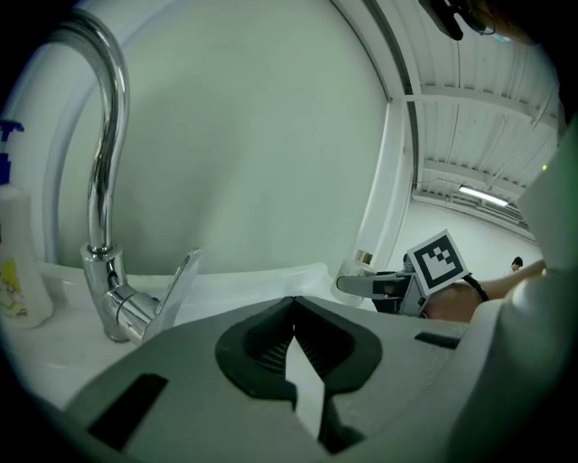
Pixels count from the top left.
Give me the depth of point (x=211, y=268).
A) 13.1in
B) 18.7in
A) 13.1in
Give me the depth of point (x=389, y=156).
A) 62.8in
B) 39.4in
B) 39.4in
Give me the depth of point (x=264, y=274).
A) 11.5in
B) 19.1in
A) 11.5in
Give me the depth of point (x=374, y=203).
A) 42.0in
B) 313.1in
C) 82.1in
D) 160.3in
A) 42.0in
